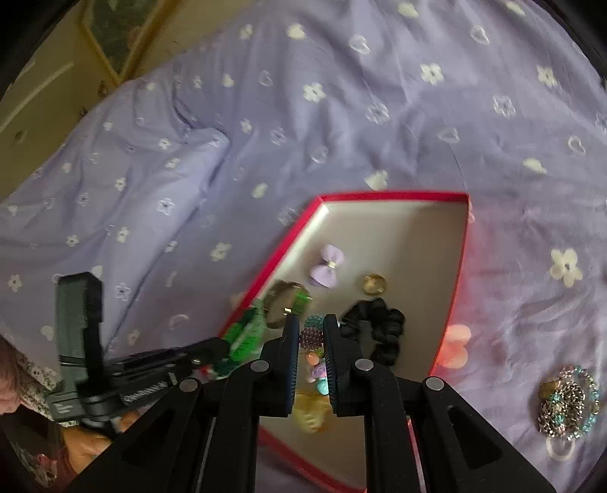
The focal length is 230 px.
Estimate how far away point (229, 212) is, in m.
0.473
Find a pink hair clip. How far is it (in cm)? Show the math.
Position in the image: (323, 272)
Edges: (321, 285), (336, 247)
Apparent span = sqrt((336 - 321)^2 + (285 - 247)^2) = 41 px
Real span: about 4.7 cm
Depth = focal length * real span / apparent span = 230 * 4.7 / 41 = 26.4 cm
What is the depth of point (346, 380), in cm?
7.2
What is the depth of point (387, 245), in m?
0.247
